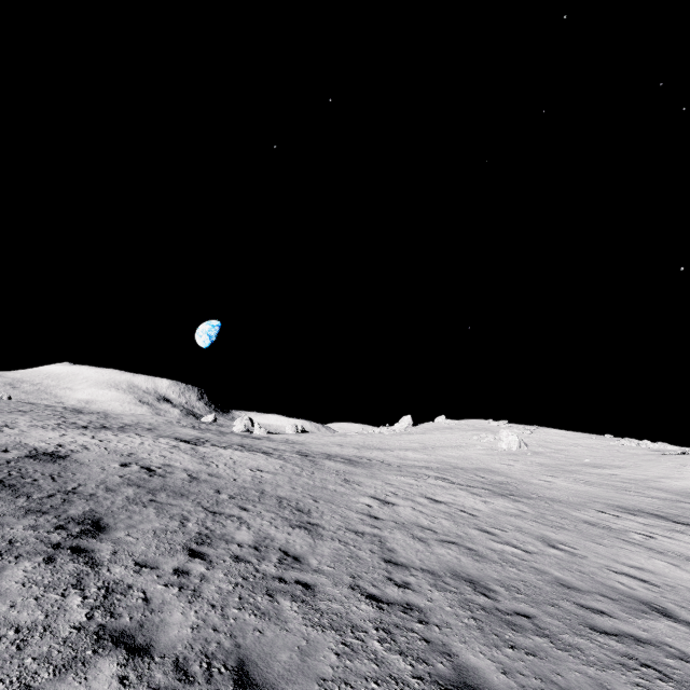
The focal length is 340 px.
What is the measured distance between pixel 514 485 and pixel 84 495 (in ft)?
78.9

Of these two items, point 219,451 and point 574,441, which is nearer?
point 219,451

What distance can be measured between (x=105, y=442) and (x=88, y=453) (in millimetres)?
5265

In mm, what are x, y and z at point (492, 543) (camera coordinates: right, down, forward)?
(4622, 6248, 10836)

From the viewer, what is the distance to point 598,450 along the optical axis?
1607 inches

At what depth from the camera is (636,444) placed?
144 feet

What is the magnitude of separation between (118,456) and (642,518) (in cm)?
2638

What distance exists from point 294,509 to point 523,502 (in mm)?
13211

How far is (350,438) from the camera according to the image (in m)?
57.2

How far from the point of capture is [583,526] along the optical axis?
1477 centimetres

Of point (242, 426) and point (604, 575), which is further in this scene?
point (242, 426)

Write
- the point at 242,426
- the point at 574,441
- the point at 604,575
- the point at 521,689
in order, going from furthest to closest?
the point at 242,426, the point at 574,441, the point at 604,575, the point at 521,689

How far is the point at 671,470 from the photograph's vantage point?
29.9 m

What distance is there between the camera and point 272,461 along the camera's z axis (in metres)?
22.8

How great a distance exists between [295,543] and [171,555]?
2.88m

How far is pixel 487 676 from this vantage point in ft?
14.6

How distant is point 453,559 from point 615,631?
135 inches

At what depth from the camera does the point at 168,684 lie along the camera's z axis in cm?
349

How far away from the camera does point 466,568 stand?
27.7 ft

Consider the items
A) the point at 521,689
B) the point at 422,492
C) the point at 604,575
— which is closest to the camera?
the point at 521,689

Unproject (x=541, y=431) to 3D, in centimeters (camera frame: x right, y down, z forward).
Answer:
(2941, 1297, 5156)

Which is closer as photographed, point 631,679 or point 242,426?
point 631,679

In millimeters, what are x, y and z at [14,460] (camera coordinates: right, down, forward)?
(-12167, 4267, 12703)
